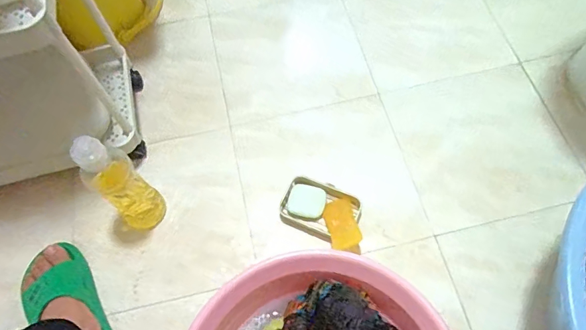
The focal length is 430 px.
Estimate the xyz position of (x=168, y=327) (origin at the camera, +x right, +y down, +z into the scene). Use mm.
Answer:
(-195, 253, 666)

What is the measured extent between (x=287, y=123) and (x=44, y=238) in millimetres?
479

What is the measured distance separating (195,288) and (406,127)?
47.6 cm

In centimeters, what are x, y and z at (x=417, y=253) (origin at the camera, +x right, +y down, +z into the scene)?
(20.7, 14.8, 70.6)

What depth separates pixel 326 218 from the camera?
2.347 feet

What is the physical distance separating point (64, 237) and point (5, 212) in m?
0.12

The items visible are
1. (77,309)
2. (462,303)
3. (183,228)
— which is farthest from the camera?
(183,228)

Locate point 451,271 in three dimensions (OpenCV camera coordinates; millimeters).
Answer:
(257, 173, 686)

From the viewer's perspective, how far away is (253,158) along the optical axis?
797 mm

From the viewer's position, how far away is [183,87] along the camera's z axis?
86.9cm

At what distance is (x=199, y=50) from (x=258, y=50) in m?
0.12

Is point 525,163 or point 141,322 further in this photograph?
point 525,163

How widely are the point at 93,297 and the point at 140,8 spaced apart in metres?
0.61

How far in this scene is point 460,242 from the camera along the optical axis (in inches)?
27.47

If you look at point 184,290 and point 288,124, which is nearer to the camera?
point 184,290

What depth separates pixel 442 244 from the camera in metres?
0.70

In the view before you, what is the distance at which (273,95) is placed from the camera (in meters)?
0.85

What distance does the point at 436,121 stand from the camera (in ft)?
2.67

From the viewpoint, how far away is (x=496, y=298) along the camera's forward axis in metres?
0.66

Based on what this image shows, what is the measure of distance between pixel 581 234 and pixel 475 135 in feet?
1.03

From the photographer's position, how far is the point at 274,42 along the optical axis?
92.6 centimetres

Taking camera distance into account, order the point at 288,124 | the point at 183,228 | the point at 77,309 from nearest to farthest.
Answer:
the point at 77,309
the point at 183,228
the point at 288,124

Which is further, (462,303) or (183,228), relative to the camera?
(183,228)
